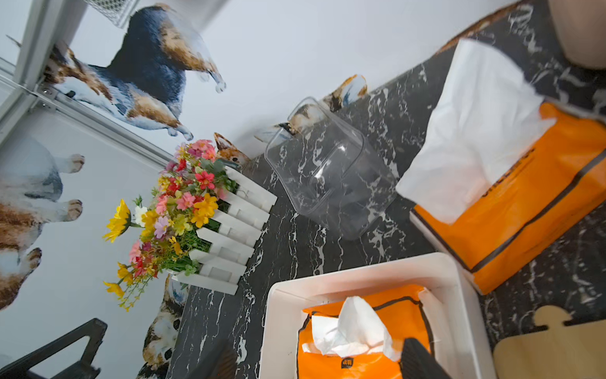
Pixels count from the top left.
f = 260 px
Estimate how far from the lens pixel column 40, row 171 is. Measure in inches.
22.6 in

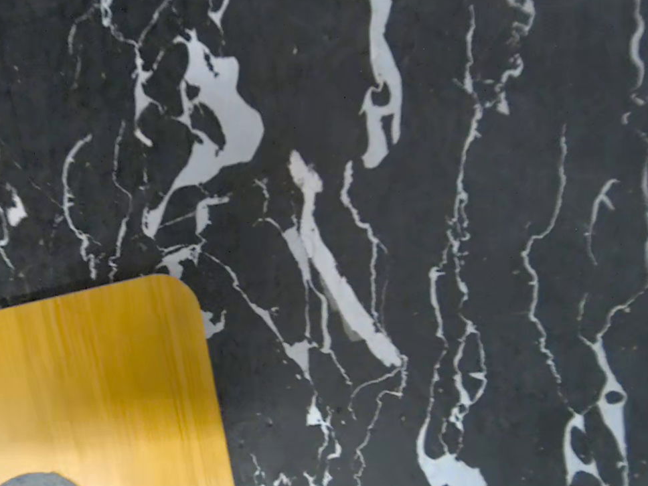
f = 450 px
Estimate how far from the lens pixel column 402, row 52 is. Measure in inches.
6.6 in

